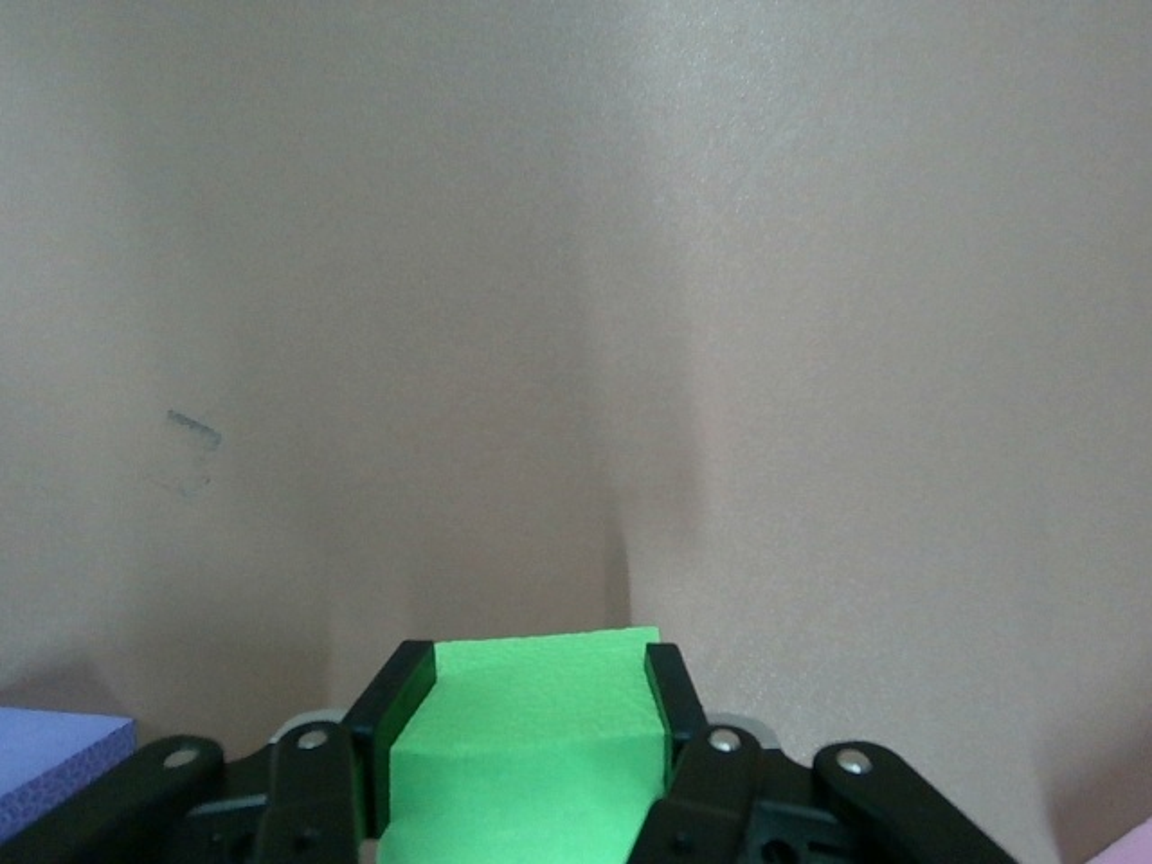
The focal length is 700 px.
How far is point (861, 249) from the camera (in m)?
0.211
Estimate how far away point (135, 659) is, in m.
0.229
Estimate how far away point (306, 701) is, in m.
0.225
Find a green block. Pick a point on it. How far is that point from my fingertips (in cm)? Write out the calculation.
Where the fingertips would meet: pixel (537, 703), depth ≈ 16.4 cm
Green block: pixel (522, 749), depth ≈ 12.8 cm
Ahead = object depth − fingertip depth = 12.8 − 16.4 = -3.6 cm
Right of the fingertips ≈ 0.0 cm
Down from the fingertips ≈ -0.5 cm
Distance = √(ahead² + right² + down²) = √((-3.6)² + 0.0² + (-0.5)²) = 3.6 cm
